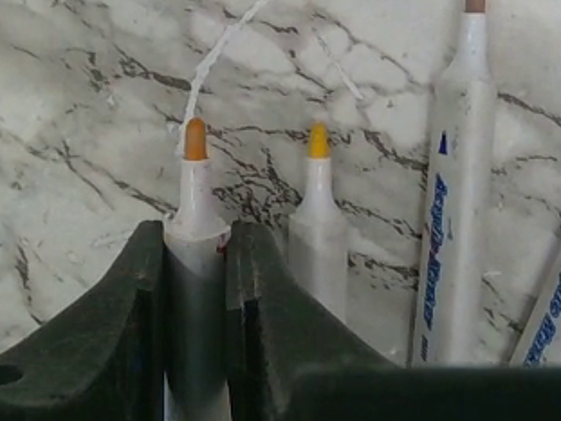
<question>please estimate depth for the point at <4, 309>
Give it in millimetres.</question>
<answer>~172 mm</answer>
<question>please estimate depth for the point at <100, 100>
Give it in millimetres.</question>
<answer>~158 mm</answer>
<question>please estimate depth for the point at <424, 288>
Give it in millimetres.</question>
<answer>~157 mm</answer>
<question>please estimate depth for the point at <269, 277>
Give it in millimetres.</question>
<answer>~110 mm</answer>
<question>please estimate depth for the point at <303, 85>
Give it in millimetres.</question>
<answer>~155 mm</answer>
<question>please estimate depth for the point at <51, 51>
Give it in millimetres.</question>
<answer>~156 mm</answer>
